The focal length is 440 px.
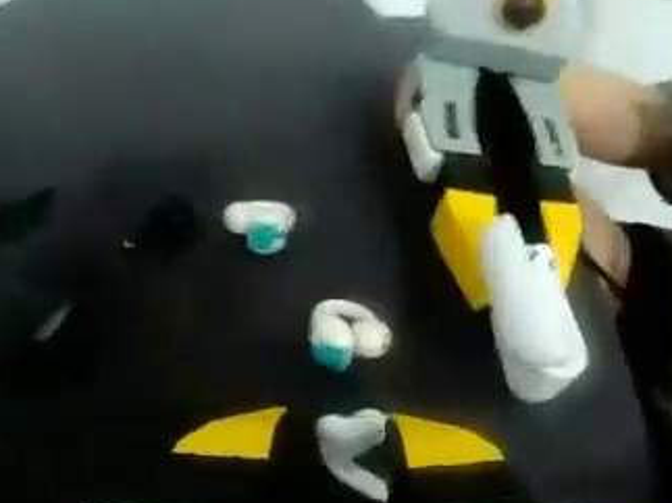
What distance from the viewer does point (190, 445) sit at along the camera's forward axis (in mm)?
86

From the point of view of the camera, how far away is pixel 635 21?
58.2 cm

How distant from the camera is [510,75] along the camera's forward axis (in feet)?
0.655

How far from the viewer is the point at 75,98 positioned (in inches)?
9.76

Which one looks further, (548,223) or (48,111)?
(48,111)

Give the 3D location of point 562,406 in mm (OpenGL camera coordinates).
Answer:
(86, -61, -145)

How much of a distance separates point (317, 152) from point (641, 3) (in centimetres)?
75.1

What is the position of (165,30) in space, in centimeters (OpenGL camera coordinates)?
(-16.0, 20.2, -35.0)

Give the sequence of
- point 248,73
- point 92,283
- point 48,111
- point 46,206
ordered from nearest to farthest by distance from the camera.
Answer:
point 92,283 → point 46,206 → point 48,111 → point 248,73

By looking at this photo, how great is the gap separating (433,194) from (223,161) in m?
0.110

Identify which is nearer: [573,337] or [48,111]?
[573,337]

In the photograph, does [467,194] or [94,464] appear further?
[467,194]

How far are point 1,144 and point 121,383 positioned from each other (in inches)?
7.34

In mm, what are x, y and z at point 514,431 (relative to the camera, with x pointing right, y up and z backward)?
(62, -64, -137)

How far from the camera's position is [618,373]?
0.516 feet

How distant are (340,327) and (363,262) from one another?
0.148 ft

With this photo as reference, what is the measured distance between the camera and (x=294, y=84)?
0.953ft

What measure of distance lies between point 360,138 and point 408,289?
4.39 inches

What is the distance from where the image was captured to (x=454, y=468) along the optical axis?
0.080 metres

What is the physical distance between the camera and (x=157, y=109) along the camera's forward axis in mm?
247

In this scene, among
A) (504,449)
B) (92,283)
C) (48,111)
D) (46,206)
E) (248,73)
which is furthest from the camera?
(248,73)

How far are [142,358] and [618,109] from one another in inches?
14.78

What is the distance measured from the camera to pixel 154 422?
0.123 metres
